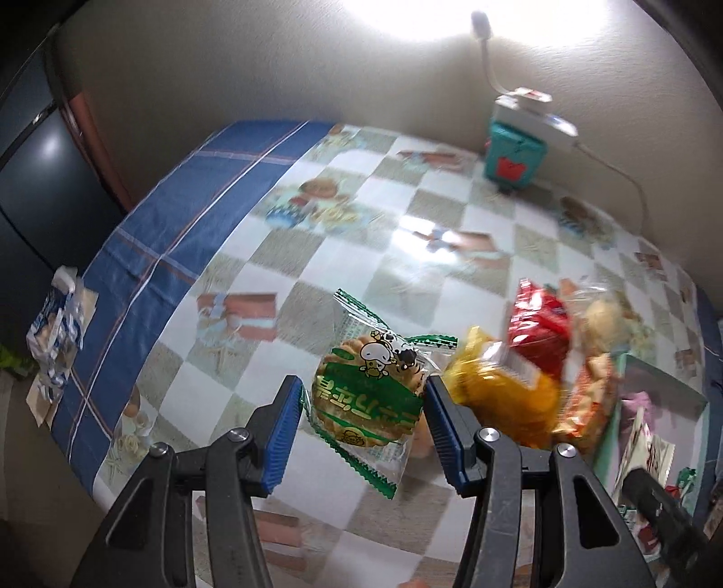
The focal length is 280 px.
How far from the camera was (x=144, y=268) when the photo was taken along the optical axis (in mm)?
287

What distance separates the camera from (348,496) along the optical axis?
0.178 m

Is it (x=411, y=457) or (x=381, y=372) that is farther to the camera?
(x=411, y=457)

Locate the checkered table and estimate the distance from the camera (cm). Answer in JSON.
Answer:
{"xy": [316, 244], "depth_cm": 28.9}

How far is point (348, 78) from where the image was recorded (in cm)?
34.5

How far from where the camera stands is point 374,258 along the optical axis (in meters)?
0.278

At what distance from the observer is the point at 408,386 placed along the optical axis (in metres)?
0.109

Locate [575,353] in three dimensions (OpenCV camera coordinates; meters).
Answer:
(0.221, 0.044, 0.220)

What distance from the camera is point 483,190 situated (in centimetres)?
33.2

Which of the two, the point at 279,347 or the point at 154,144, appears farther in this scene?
the point at 154,144

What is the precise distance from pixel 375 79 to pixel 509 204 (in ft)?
0.957

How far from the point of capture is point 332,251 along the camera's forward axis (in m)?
0.284

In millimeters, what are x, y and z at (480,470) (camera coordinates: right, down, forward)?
(34, 45, 63)

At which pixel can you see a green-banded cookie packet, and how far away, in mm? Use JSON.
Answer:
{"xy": [368, 398], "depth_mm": 108}

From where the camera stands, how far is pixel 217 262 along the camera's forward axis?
0.930 feet

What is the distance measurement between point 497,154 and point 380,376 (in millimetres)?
358

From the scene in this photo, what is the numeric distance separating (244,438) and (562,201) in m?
0.488

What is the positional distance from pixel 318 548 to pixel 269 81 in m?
0.684

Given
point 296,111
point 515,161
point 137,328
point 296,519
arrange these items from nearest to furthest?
1. point 296,519
2. point 137,328
3. point 515,161
4. point 296,111
